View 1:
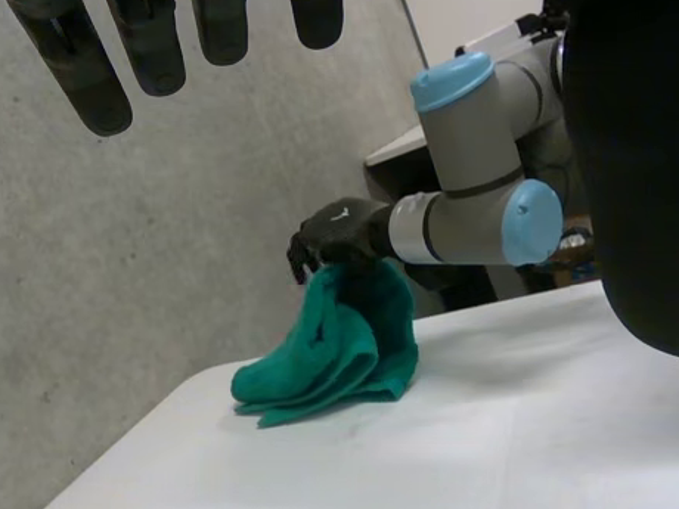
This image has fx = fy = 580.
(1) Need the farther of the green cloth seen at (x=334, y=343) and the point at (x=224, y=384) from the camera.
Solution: point at (x=224, y=384)
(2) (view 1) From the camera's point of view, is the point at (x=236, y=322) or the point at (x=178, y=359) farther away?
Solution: point at (x=236, y=322)
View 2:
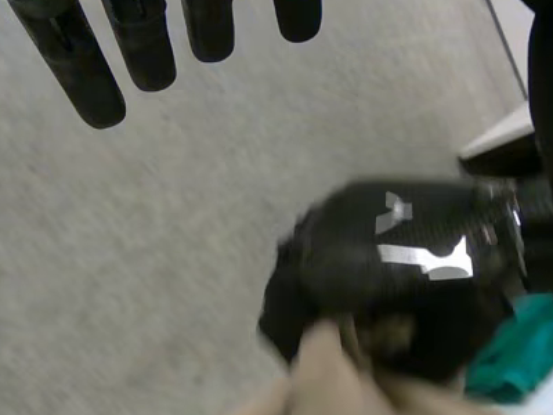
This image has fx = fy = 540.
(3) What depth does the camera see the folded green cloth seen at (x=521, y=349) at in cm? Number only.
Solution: 52.7
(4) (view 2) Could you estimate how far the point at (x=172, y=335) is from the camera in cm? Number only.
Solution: 74.0
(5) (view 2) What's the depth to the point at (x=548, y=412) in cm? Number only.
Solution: 47.2
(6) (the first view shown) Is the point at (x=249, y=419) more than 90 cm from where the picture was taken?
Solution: No.
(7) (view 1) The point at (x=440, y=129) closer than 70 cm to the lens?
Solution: Yes.
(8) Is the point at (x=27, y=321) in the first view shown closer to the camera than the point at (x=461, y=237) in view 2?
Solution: No.
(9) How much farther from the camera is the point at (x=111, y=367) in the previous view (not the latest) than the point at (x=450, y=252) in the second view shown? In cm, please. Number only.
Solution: 56.9
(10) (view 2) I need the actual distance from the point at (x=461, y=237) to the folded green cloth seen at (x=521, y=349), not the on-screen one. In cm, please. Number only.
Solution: 37.0
